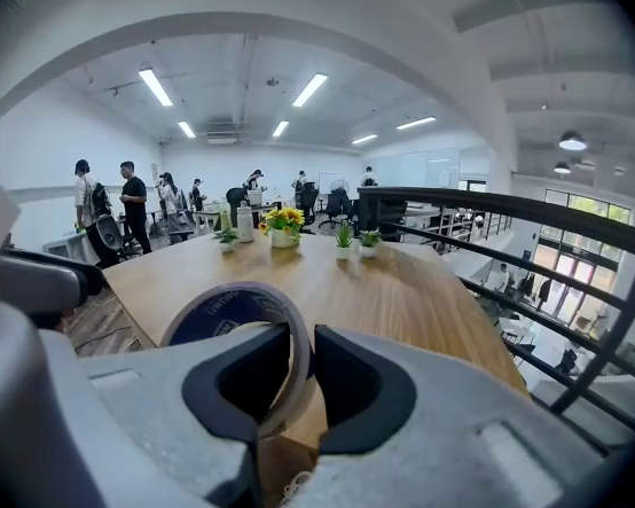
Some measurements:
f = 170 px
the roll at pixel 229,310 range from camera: 4.7 inches
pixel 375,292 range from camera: 16.1 inches
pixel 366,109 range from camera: 154.8 inches
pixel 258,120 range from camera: 168.7 inches
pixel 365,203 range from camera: 50.2 inches
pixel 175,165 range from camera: 170.8 inches
